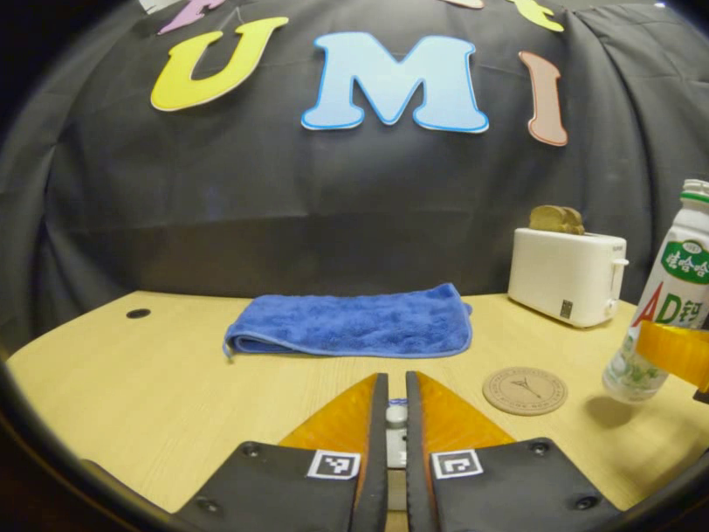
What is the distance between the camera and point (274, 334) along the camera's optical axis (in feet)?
1.200

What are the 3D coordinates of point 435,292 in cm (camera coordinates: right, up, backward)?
(14.2, -5.4, -48.4)

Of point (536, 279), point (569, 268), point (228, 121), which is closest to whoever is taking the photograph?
point (569, 268)

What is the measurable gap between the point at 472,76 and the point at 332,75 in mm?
318

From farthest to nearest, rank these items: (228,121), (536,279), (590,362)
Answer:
(228,121)
(536,279)
(590,362)

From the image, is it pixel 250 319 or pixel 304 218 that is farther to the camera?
pixel 304 218

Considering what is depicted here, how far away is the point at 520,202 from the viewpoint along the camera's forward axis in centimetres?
52.5

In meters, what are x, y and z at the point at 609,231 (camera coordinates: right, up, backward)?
(0.649, 0.095, -0.500)

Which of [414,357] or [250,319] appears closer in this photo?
[414,357]

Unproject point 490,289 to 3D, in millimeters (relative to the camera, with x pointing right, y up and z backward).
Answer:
(300, -63, -577)

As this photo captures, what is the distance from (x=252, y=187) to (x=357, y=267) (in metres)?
0.280

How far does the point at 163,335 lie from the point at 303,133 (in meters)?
0.490

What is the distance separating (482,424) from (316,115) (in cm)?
58.8

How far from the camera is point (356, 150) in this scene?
0.503 meters

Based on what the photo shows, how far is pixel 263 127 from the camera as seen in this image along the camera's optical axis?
0.491 meters

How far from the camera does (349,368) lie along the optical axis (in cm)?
32.4

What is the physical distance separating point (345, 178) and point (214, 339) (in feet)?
1.300

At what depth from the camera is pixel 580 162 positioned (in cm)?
49.8

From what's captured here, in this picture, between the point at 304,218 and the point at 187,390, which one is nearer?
the point at 187,390

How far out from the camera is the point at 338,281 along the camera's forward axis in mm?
568

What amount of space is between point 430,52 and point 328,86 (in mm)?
257

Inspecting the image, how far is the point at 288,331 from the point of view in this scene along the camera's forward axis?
14.86 inches

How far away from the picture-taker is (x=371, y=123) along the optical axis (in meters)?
0.490
